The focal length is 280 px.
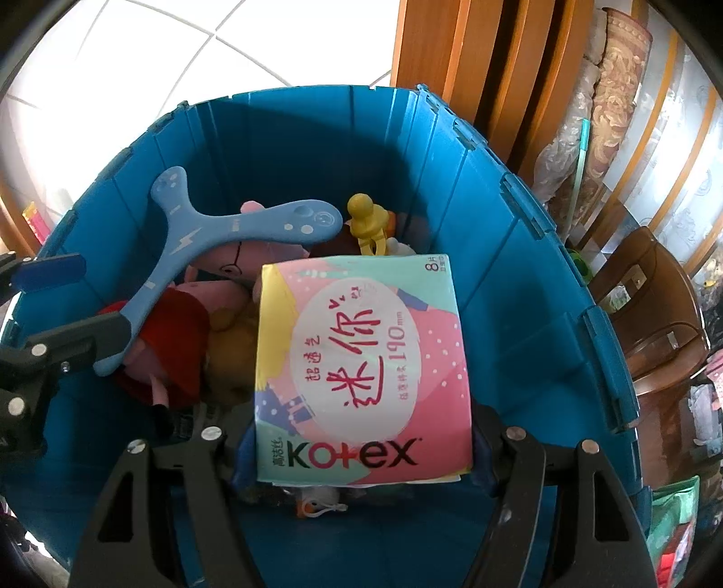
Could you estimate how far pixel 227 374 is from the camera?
0.249m

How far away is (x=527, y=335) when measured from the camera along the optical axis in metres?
0.151

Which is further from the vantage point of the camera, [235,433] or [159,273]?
[159,273]

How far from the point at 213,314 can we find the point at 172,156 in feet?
0.827

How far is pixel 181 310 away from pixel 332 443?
226mm

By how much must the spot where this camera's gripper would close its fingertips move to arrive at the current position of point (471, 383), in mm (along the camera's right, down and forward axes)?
(91, 27, 84)

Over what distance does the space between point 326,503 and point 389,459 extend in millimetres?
226

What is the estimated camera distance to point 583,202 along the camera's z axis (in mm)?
695

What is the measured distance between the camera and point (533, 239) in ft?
0.478

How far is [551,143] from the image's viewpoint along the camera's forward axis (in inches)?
22.32

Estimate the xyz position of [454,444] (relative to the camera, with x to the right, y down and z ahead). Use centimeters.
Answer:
(3.0, 4.4, 7.7)

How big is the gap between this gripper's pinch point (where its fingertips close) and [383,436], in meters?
0.051

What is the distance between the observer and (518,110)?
1.607 feet

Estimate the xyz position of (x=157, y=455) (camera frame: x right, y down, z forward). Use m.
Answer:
(-0.065, 0.048, 0.061)

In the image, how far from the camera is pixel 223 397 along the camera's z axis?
27.0cm

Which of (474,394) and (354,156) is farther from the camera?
(354,156)

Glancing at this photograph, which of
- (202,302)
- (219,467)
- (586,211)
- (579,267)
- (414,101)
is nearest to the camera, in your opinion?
(219,467)

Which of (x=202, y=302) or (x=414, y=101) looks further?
(x=414, y=101)

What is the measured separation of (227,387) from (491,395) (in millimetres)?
251

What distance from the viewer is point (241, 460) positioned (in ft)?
0.222

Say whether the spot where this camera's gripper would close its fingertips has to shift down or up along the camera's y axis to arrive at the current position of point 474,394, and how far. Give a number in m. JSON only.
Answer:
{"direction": "down", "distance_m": 0.035}

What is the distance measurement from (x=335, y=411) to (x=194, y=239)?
0.706 feet

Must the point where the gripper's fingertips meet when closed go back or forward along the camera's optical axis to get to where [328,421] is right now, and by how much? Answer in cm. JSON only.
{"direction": "back", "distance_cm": 4.9}

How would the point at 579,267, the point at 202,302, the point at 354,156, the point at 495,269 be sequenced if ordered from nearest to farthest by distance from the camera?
the point at 495,269 → the point at 202,302 → the point at 354,156 → the point at 579,267

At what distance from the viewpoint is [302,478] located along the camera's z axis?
75 mm

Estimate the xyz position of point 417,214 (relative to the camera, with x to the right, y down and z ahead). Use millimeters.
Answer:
(76, -124, 356)

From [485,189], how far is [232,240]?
21.6 cm
